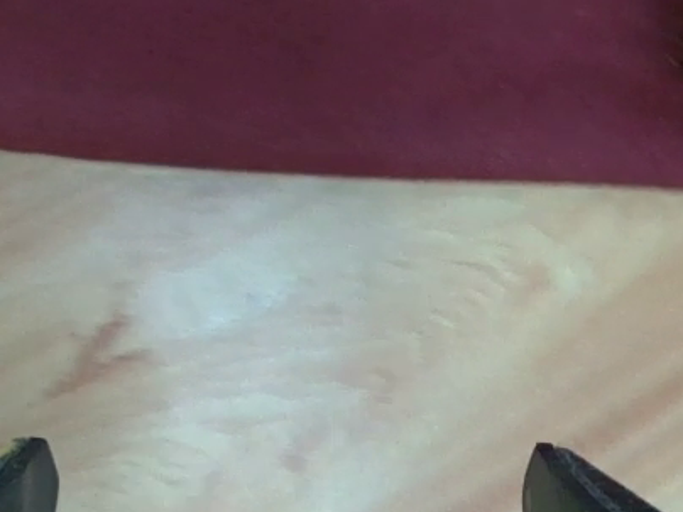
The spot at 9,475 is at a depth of 125 mm.
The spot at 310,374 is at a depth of 257 mm.
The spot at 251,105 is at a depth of 247 mm.
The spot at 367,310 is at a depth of 262 mm.
